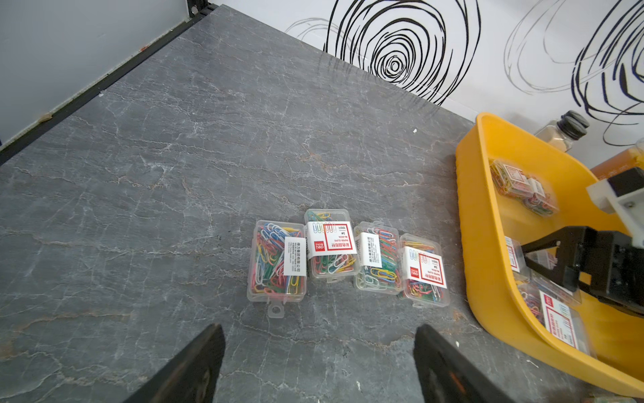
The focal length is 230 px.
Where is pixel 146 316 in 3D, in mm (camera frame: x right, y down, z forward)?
(-139, 84, 179)

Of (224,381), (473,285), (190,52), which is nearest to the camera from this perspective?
(224,381)

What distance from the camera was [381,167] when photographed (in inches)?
13.79

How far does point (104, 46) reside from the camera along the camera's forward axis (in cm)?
32.7

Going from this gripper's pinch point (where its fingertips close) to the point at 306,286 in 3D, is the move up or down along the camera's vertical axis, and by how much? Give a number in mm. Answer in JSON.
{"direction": "down", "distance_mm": 28}

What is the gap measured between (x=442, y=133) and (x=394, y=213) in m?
0.251

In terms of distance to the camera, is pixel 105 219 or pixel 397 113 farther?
pixel 397 113

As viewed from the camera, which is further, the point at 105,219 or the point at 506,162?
the point at 506,162

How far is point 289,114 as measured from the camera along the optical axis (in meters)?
0.349

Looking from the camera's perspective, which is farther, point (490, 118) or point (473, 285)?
point (490, 118)

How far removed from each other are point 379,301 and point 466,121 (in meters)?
0.474

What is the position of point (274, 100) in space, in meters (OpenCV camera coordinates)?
(-0.072, -0.152, 0.354)

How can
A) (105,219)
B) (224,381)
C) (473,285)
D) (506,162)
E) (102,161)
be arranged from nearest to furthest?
(224,381) < (105,219) < (102,161) < (473,285) < (506,162)

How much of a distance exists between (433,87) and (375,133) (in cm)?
26.1

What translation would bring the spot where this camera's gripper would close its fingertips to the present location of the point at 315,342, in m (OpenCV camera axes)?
(-0.004, 0.068, 0.110)

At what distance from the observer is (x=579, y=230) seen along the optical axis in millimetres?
249

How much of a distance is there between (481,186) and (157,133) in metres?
0.409

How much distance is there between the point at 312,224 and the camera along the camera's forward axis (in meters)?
0.235

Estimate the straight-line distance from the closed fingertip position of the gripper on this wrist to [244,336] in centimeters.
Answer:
12.8

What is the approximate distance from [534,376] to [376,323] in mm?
197

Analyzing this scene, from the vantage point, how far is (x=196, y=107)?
0.984ft

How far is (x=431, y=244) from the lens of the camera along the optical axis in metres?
0.272

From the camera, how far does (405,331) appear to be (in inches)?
9.21

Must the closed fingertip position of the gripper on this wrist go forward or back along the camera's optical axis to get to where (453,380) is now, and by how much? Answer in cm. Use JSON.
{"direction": "back", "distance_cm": 2.8}

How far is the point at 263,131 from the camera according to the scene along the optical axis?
0.315 metres

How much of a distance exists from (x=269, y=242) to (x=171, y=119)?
7.89 inches

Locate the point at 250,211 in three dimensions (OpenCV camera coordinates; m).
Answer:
(-0.077, 0.008, 0.250)
